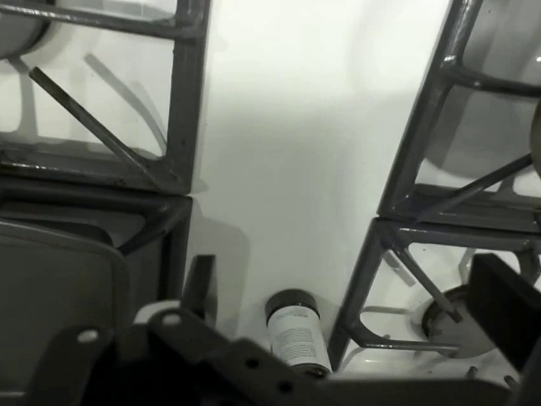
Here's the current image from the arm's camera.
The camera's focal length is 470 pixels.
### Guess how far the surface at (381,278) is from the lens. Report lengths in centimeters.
42.1 cm

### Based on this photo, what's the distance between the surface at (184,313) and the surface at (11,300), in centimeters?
29.4 cm

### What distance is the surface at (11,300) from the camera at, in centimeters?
34.8 cm

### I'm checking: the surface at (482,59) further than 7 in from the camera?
yes

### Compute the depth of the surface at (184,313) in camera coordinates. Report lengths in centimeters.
11.6 cm

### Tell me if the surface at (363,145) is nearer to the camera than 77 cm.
yes

